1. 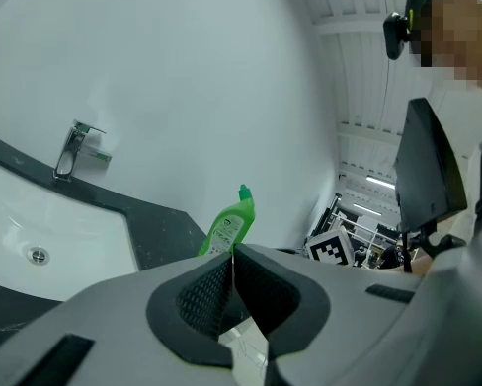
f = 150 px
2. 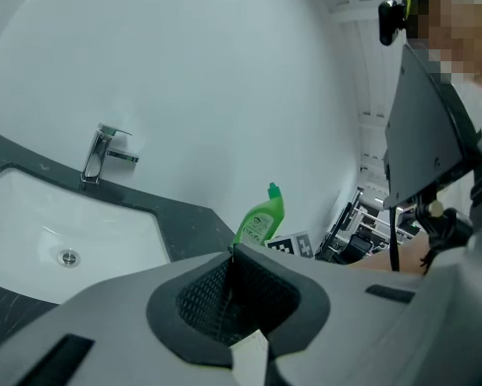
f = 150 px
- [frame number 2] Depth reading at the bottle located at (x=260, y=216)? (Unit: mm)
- 366 millimetres
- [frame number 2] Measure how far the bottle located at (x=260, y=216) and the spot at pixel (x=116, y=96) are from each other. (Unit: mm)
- 533 millimetres
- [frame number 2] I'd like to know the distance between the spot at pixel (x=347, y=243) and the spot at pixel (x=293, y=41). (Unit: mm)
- 3439 millimetres
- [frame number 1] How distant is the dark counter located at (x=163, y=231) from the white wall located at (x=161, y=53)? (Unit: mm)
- 584 millimetres
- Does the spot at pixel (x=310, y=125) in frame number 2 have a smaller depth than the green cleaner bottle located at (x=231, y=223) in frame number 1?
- no
